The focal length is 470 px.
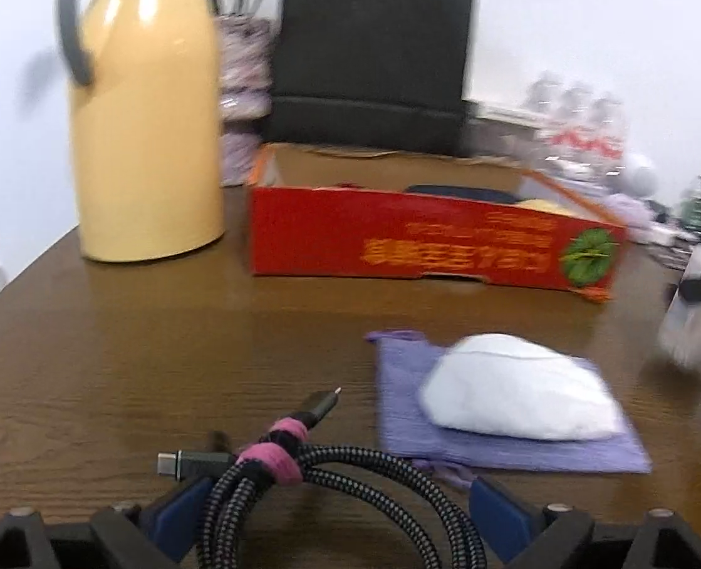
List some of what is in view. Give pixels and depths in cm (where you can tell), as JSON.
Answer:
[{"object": "yellow jug", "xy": [148, 126], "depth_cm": 32.7}, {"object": "white pouch", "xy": [518, 397], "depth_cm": 21.5}, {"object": "open red box", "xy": [431, 246], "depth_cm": 35.5}, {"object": "brown table", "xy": [92, 397], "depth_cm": 21.4}, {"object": "purple cloth", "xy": [406, 397], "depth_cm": 21.7}, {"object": "coiled black braided cable", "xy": [380, 462]}]

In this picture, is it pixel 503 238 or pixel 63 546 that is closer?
pixel 63 546

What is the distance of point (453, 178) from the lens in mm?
557

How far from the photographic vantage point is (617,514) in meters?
0.17

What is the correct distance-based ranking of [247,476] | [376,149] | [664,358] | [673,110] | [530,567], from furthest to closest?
[673,110]
[376,149]
[664,358]
[247,476]
[530,567]

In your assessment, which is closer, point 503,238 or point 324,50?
point 503,238

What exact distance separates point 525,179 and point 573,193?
0.11 m

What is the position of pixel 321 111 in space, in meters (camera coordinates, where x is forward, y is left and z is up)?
(0.585, 0.036, 0.230)

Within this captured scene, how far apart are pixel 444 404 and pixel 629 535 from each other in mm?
135

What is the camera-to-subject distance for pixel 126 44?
0.961ft

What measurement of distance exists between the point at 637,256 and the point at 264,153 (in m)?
0.48

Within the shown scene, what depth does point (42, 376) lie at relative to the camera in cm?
22.4

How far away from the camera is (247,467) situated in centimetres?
12.9

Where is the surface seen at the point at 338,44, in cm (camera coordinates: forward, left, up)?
(55.0, 1.4, 31.6)

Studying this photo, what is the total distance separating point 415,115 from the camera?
59.1cm

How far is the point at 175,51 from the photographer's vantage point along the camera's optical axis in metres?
0.32

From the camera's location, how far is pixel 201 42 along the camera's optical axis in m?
0.34

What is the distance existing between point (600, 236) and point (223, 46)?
1.576 ft
